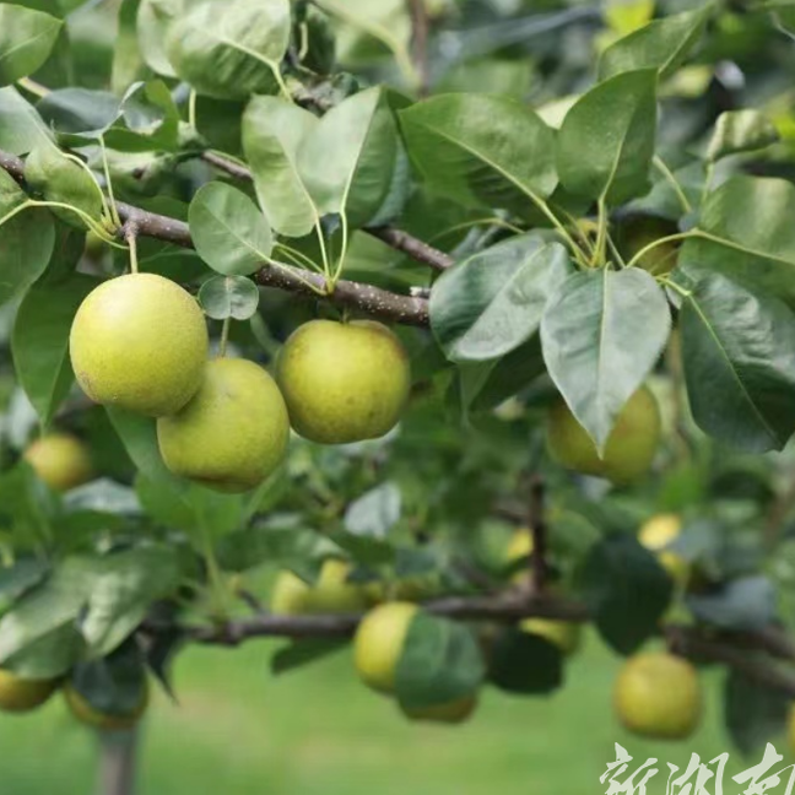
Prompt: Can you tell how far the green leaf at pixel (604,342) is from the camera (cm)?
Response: 115.9 centimeters

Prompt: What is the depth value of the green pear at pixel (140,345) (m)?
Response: 1.175 meters

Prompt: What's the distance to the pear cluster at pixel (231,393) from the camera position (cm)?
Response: 122.9 centimeters

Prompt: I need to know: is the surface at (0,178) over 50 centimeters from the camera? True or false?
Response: true

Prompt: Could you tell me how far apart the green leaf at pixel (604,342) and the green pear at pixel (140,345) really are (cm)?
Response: 25.1 centimeters

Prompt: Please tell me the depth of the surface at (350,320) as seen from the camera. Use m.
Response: 1.299 meters

